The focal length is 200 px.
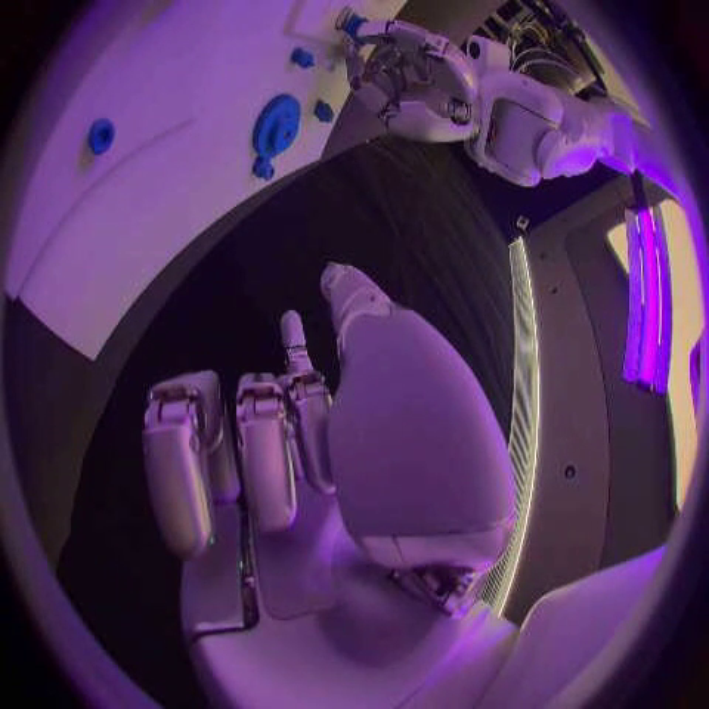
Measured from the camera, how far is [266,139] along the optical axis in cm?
14.4

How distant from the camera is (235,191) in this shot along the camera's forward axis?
0.561 feet

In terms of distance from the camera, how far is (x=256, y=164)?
16.6 centimetres

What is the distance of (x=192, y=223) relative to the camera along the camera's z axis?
144 millimetres

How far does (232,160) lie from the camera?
0.136m

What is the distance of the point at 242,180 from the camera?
0.170 metres

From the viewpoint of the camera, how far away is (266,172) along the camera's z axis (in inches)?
6.84
